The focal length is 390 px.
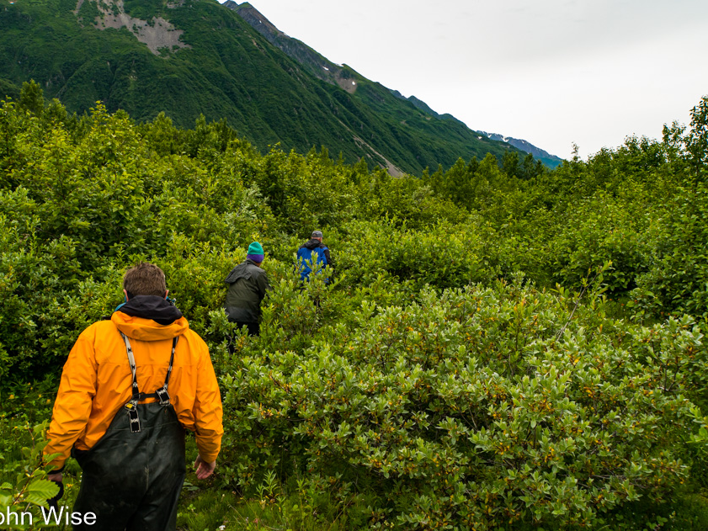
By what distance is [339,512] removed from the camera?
12.6 ft

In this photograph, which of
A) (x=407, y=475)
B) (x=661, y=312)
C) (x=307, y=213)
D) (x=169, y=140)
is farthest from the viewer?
(x=169, y=140)

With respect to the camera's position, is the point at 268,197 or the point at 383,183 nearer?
the point at 268,197

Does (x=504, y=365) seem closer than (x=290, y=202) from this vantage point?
Yes

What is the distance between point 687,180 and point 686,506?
1112 centimetres

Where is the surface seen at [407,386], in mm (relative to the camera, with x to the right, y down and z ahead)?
(518, 1183, 3786)

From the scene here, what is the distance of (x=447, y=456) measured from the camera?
3480 mm

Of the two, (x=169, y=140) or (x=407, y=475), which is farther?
(x=169, y=140)

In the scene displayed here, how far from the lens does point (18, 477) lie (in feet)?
7.05

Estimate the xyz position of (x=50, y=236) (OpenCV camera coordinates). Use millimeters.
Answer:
(-5461, -516, 6964)

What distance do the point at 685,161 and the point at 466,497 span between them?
2011cm

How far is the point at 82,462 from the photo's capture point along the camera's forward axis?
2.67 meters

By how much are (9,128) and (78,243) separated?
325 inches

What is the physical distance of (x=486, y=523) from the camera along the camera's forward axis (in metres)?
3.33

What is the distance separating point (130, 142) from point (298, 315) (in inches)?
295

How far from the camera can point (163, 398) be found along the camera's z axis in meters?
2.81

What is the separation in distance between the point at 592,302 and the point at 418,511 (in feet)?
12.2

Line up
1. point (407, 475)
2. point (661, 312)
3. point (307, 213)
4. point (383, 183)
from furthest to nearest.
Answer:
1. point (383, 183)
2. point (307, 213)
3. point (661, 312)
4. point (407, 475)

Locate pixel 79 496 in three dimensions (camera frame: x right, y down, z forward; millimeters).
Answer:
(-1837, 1549, 2594)

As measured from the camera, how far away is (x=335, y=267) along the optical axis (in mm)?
9187

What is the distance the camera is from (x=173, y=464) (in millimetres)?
2858

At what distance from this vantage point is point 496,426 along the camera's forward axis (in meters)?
3.51

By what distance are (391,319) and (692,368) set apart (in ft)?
11.0
